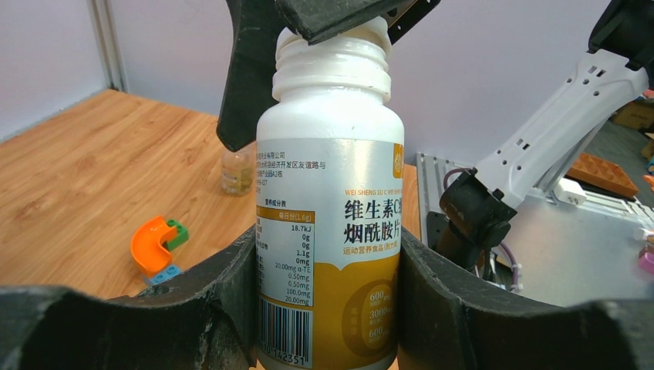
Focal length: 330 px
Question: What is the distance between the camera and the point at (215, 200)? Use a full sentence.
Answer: The camera sees the point at (215, 200) at a depth of 53.5 cm.

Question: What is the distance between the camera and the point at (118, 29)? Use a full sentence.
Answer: The camera sees the point at (118, 29) at a depth of 71.5 cm.

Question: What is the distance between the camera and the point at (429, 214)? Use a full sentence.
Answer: The camera sees the point at (429, 214) at a depth of 59.9 cm.

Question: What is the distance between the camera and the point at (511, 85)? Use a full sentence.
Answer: The camera sees the point at (511, 85) at a depth of 65.6 cm.

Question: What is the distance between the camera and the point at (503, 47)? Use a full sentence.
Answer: The camera sees the point at (503, 47) at a depth of 61.7 cm.

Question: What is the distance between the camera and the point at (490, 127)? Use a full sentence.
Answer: The camera sees the point at (490, 127) at a depth of 71.4 cm.

